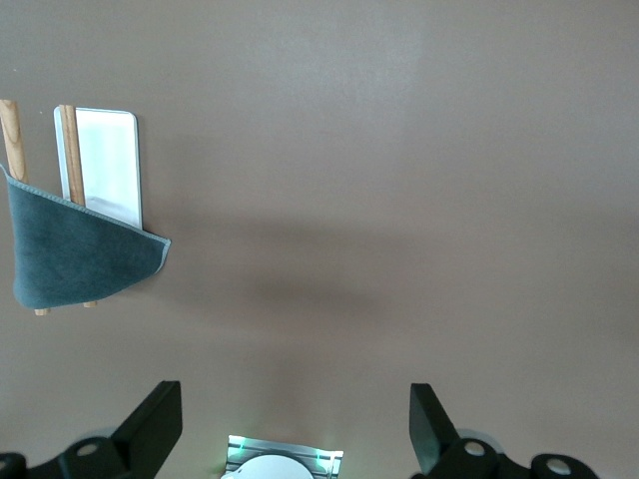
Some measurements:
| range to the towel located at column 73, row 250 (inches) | 17.5 |
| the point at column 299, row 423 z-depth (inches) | 25.4 |
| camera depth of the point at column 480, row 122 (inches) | 19.9 |
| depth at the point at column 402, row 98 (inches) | 19.7 |
